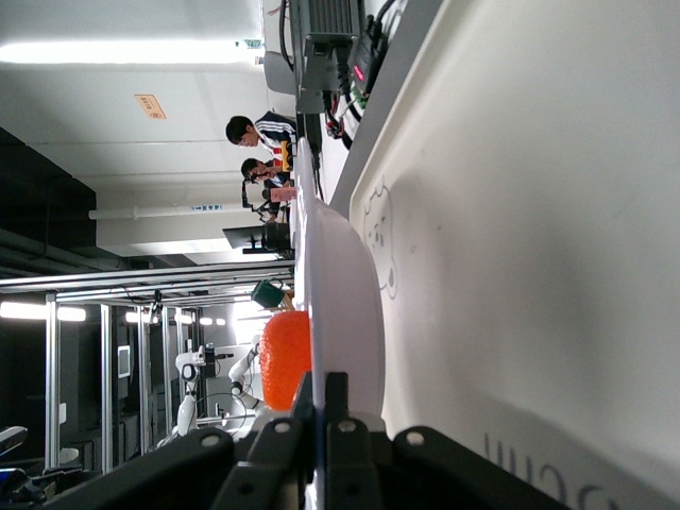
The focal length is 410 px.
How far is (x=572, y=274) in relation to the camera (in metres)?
0.124

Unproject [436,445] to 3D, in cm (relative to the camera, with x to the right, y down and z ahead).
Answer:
(2.4, 5.0, 10.8)

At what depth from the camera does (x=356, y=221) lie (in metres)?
0.441

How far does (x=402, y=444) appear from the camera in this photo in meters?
0.109

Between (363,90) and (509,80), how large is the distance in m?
0.252

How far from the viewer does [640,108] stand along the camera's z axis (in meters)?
0.097

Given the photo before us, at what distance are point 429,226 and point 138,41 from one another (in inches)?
147.35

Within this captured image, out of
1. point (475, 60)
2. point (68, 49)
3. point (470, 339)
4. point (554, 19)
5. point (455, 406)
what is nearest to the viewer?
point (554, 19)

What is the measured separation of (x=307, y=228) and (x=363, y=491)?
0.343ft

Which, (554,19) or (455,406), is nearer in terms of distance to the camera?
(554,19)

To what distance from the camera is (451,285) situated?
21.3cm

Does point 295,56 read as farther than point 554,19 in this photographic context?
Yes

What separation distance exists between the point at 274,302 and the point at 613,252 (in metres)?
1.039

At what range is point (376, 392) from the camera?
0.173 meters

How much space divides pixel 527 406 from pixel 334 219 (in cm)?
11.5

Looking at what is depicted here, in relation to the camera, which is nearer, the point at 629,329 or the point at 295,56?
the point at 629,329

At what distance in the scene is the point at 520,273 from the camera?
0.151 meters

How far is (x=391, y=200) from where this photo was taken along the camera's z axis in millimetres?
307

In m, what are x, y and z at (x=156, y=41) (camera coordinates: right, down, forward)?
(-1.459, -1.676, 3.180)

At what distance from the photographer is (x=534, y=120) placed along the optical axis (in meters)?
0.135

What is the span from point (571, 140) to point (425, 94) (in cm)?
11.7

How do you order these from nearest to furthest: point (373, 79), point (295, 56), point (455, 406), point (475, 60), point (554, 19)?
point (554, 19)
point (475, 60)
point (455, 406)
point (373, 79)
point (295, 56)

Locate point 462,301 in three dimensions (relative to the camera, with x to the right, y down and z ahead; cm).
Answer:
(5.8, 2.2, 20.0)
